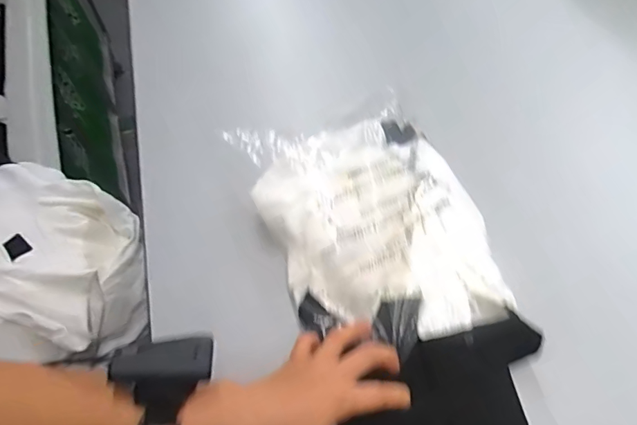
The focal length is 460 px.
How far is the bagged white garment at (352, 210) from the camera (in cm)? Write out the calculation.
Endpoints: (224, 135), (517, 309)
Actual span ≈ 36.5 cm
Apparent span = √((517 − 224)² + (309 − 135)²) = 341 px
Distance from the camera = focal length × actual span / apparent span = 460 × 36.5 / 341 = 49.2 cm
